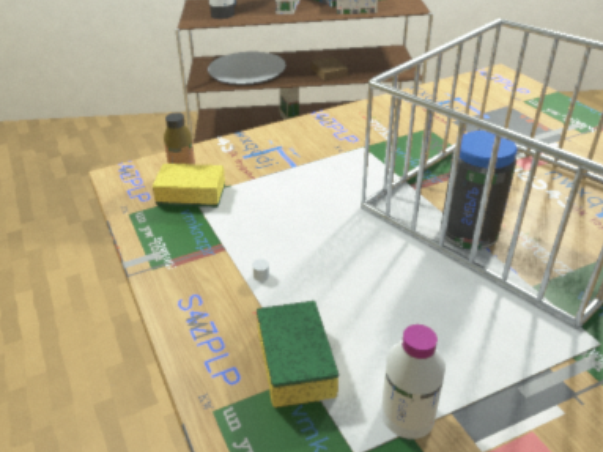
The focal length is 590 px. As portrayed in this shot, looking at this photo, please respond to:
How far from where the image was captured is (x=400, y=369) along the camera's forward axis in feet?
1.85

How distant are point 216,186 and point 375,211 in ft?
0.78

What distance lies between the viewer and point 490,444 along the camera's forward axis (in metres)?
0.61

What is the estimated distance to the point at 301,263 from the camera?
808 mm

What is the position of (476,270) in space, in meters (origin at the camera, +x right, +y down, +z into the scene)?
(0.221, 0.055, 0.791)

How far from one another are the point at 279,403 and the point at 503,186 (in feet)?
1.26

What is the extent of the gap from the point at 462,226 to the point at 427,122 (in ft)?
0.50

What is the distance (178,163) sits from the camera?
0.94 metres

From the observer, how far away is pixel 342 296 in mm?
761

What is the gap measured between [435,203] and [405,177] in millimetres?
66

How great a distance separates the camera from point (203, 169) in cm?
92.4

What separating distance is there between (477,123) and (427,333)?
0.26m

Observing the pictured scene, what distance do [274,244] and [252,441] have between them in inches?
11.86

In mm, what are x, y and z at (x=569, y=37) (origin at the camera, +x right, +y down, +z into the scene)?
(376, -268, 874)

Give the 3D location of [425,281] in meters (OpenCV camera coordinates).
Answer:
(0.157, 0.069, 0.784)

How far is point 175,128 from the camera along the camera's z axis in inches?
35.78

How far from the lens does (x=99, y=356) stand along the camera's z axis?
1.85m

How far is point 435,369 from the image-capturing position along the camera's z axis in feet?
1.84
